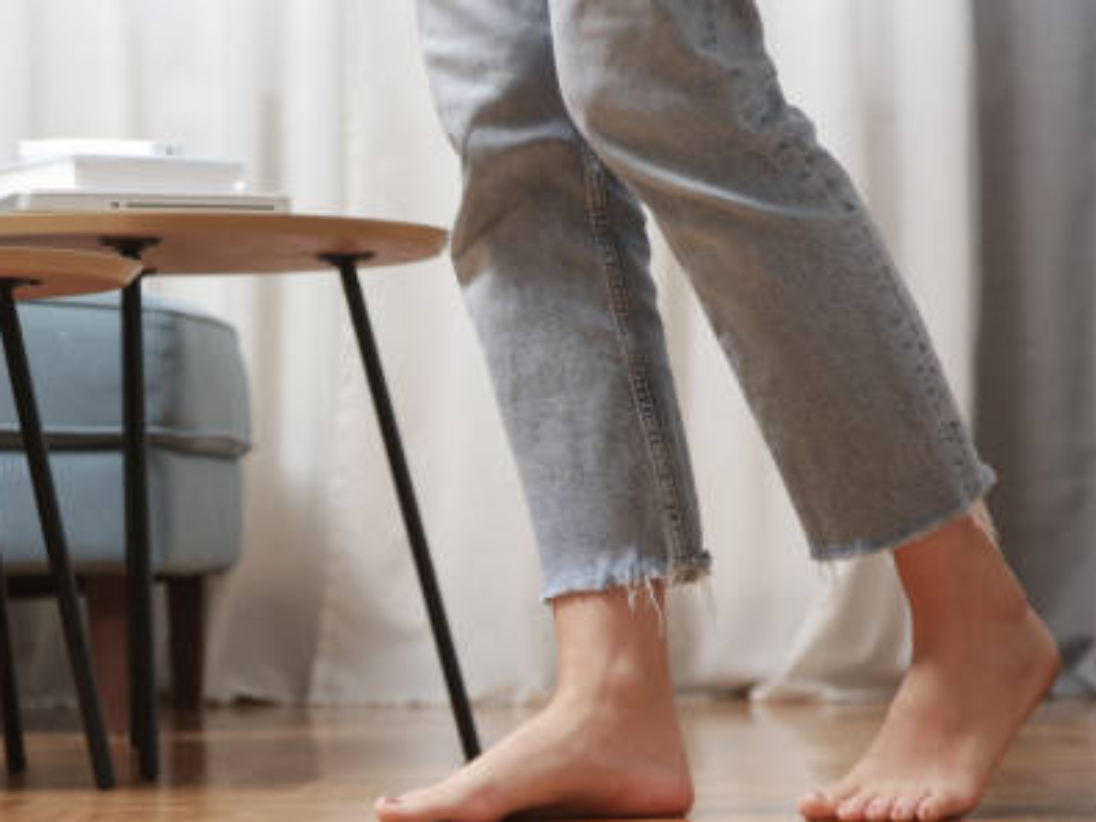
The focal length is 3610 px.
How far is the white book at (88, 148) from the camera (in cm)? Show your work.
Edges: (16, 150), (175, 145)
Actual size ≈ 14.4 cm
Size in pixels = sqrt((175 - 16)^2 + (150 - 145)^2) = 159 px
Depth = focal length * actual size / size in pixels = 3610 * 14.4 / 159 = 326.9 cm
